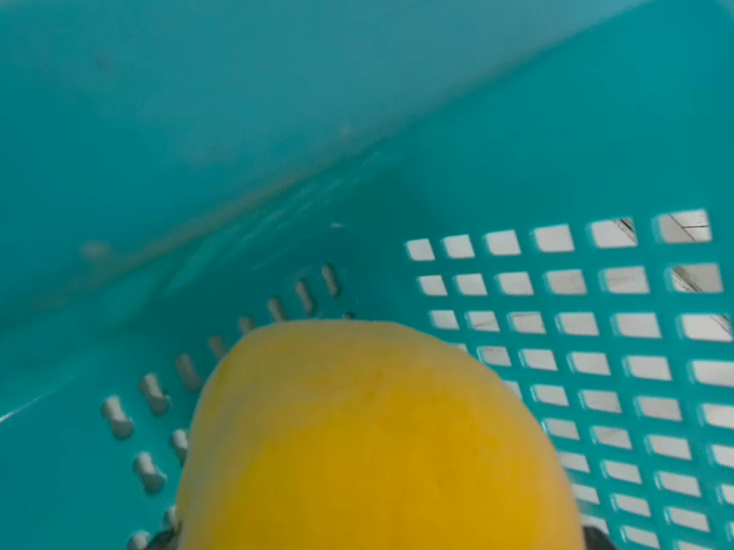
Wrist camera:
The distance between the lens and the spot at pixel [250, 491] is 0.073 metres.
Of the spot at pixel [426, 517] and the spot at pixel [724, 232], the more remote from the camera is the spot at pixel [724, 232].
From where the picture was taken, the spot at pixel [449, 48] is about 0.051 metres away.
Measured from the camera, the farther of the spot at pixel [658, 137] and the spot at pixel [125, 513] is the spot at pixel [125, 513].
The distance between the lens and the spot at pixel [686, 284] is 0.115 metres.
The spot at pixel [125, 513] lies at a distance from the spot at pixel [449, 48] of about 0.129 metres.
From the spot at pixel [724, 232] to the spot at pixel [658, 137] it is 0.021 metres.
